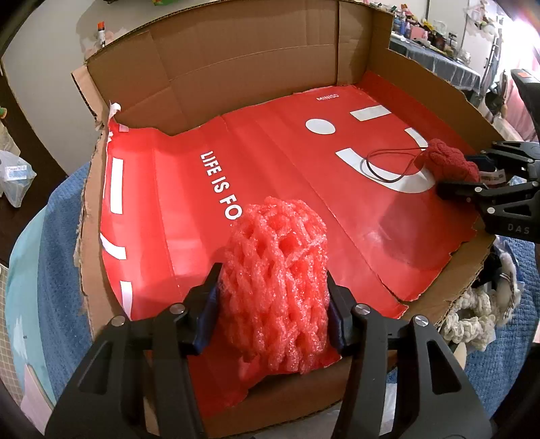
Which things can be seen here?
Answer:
A cardboard box, a red printed surface, reddish foam nets, two black grippers, blue fabric and pale netted items are in view.
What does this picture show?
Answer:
It shows two black robotic grippers handling reddish foam netting at an open cardboard box with a red printed interior.
Which is farther out, pixel (418,116) or pixel (244,279)?
Answer:
Pixel (418,116)
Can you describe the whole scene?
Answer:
A black gripper in the foreground holds a bunched, reddish-pink foam net over an open cardboard box with a red printed inside. On the right, a second black gripper is at the box with another reddish net and a thin dark loop. Blue fabric and some pale netted items lie around the box, with more clutter in the background.
Quick one: depth of the red printed sheet seen at (287,189)?
Answer:
About 0.159 meters
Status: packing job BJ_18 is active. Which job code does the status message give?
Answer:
The job code is BJ_18.
